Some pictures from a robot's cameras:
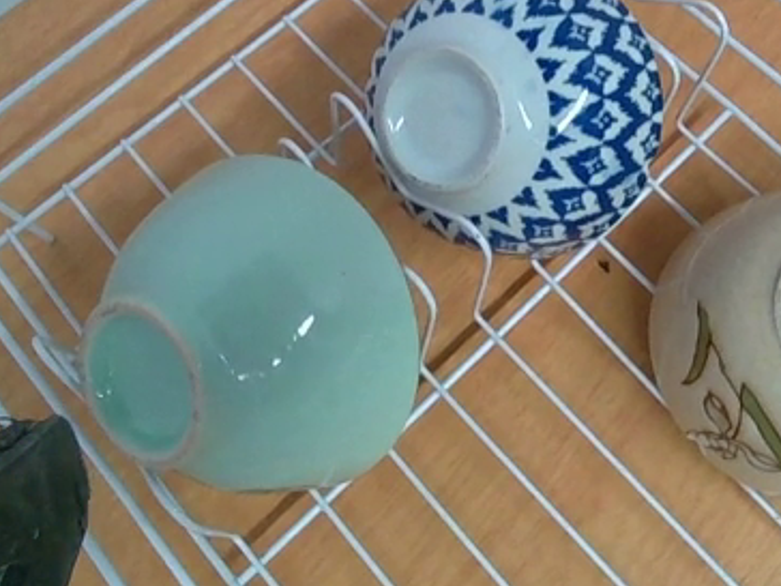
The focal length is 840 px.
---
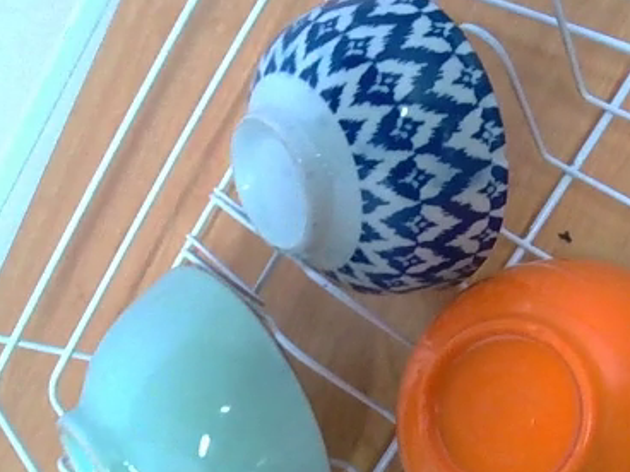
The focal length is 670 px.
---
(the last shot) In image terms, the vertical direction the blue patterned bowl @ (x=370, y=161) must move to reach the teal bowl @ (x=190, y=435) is down.
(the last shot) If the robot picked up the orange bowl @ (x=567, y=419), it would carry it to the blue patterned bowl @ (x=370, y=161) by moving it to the left in the frame.
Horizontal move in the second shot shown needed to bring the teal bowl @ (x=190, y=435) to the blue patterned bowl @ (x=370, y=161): right.
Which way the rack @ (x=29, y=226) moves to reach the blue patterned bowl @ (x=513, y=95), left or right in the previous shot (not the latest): right.
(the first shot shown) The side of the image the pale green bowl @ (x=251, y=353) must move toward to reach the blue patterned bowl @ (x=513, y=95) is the right.
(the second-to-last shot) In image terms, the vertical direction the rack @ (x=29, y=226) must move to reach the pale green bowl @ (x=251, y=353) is down.
